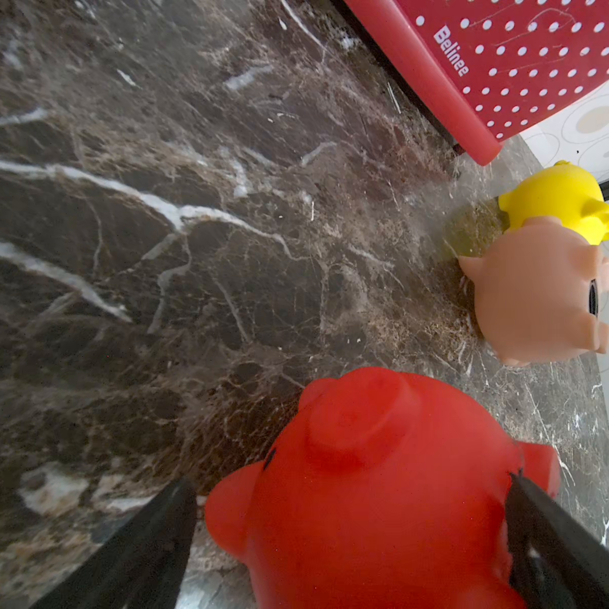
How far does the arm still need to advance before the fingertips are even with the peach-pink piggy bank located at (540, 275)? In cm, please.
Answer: 18.7
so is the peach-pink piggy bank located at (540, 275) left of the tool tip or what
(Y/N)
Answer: N
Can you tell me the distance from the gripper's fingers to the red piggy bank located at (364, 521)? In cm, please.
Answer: 1.0
